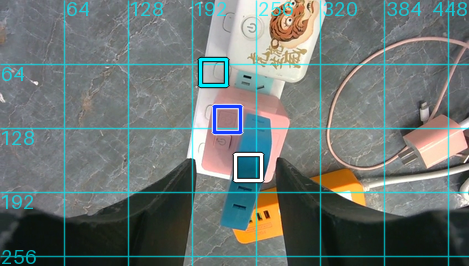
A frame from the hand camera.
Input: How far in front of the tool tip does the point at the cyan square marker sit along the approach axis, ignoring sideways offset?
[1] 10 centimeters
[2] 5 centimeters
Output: [1] 10 centimeters
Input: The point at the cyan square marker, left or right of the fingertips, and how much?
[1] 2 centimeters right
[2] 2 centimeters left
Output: [2] 2 centimeters left
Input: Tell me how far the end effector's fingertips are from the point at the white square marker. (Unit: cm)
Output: 3 centimeters
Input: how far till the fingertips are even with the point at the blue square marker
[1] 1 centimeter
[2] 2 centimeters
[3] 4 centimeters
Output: [3] 4 centimeters
